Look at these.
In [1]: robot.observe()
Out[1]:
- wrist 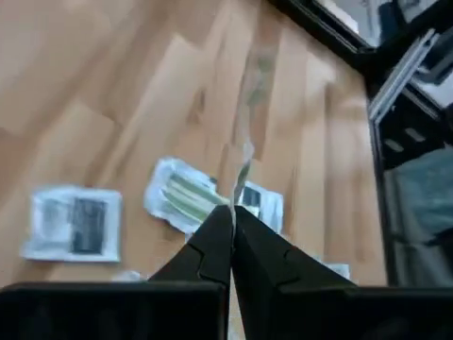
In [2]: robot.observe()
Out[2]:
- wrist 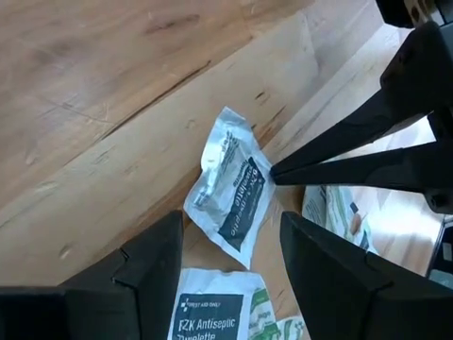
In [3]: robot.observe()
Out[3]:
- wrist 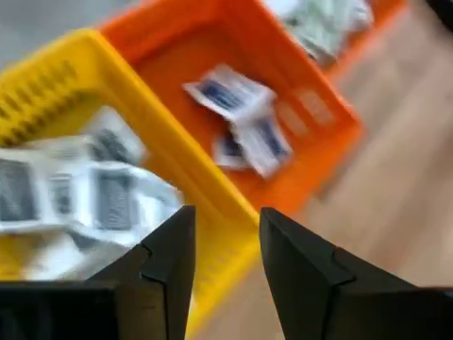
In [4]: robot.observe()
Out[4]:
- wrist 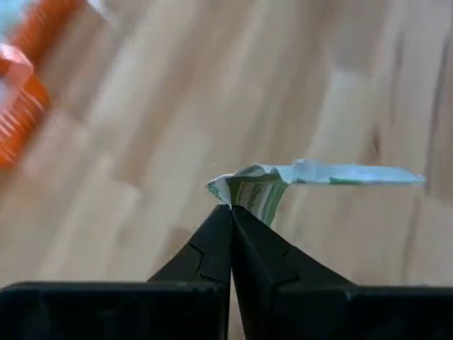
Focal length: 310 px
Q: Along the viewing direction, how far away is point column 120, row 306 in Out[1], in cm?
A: I'd estimate 3.3 cm.
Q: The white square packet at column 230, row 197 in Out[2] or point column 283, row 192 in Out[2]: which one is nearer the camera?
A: The white square packet at column 230, row 197 in Out[2], I think.
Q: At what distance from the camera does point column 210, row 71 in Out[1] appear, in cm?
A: Approximately 33.2 cm.
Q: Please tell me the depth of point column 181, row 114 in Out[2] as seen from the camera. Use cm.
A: That's 10.6 cm.
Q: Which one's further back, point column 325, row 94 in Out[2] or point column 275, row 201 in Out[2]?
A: It would be point column 325, row 94 in Out[2].
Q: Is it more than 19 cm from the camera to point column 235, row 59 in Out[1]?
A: yep
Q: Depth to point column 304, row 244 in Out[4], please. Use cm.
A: Around 24.8 cm.
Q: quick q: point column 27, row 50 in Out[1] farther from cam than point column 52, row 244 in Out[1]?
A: yep
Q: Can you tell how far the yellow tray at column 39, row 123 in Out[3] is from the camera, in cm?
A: Roughly 17.4 cm from the viewpoint.
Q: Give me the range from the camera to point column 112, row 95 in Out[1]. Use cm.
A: About 24.7 cm from the camera.
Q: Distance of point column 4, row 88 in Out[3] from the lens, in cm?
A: Point column 4, row 88 in Out[3] sits about 13.9 cm away.
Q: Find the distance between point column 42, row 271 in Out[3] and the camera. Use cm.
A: It's about 13.9 cm away.
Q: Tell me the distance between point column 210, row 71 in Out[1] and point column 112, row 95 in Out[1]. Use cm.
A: I'd say 12.4 cm.
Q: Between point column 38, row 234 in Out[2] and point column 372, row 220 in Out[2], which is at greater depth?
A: That's point column 372, row 220 in Out[2].
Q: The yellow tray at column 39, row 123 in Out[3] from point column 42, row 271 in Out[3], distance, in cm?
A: Estimated: 8.8 cm.
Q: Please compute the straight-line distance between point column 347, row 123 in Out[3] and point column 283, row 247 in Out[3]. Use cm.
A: Close to 16.3 cm.
